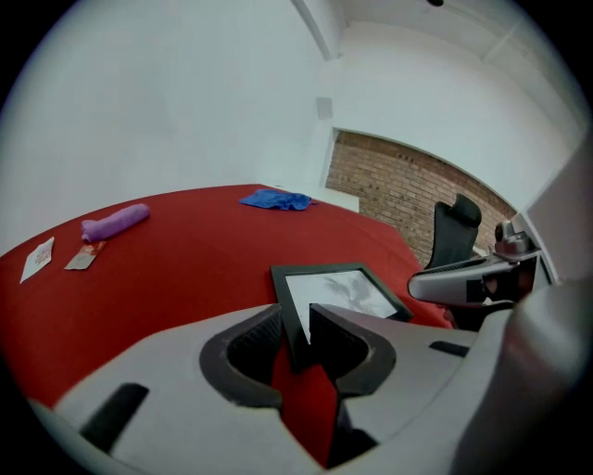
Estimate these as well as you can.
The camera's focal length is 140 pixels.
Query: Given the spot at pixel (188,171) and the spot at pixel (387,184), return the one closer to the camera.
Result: spot at pixel (188,171)
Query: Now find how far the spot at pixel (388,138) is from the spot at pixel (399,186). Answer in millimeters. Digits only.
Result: 510
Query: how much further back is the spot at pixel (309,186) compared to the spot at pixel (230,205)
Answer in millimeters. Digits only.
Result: 749
